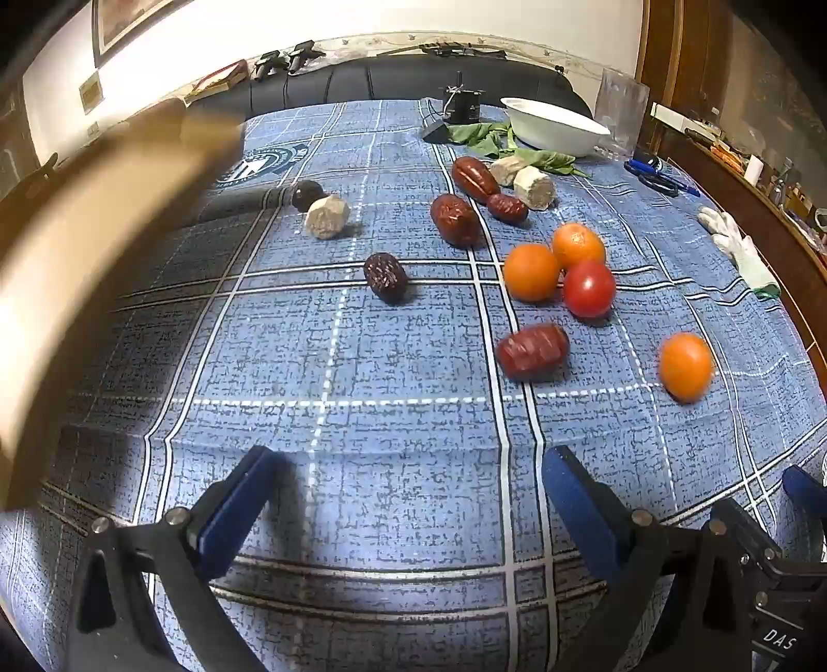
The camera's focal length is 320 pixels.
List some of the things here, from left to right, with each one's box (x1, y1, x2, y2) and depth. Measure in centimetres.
dark brown dried date: [292, 180, 326, 212]; 20.3 cm
dark brown dried date: [363, 252, 408, 304]; 14.7 cm
dark brown dried date: [431, 194, 482, 249]; 16.6 cm
green leaf: [447, 123, 507, 145]; 30.1 cm
dark brown dried date: [452, 156, 500, 204]; 19.4 cm
green leaf: [468, 133, 500, 157]; 27.9 cm
dark brown dried date: [487, 193, 528, 225]; 18.5 cm
dark brown dried date: [496, 323, 570, 381]; 11.9 cm
white bowl: [501, 98, 610, 157]; 26.6 cm
orange cherry tomato: [503, 243, 561, 302]; 14.4 cm
orange cherry tomato: [552, 222, 606, 269]; 15.0 cm
red cherry tomato: [563, 260, 616, 319]; 13.4 cm

